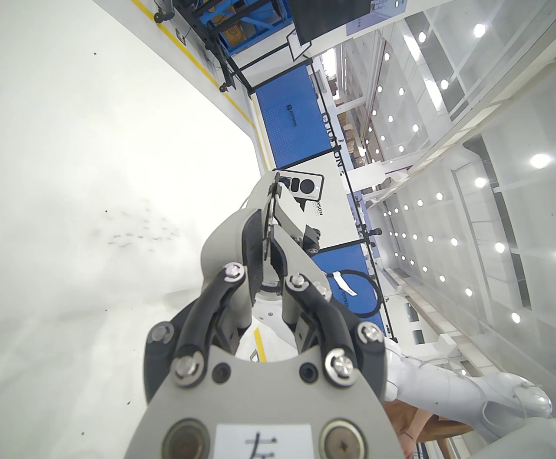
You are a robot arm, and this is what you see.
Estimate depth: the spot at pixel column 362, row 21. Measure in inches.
104.2 inches
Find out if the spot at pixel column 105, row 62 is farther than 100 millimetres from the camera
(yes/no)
Yes
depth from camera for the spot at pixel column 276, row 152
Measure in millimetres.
3393 millimetres
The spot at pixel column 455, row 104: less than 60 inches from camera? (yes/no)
No
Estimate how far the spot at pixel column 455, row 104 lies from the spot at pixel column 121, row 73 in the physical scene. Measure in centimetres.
542.4 centimetres
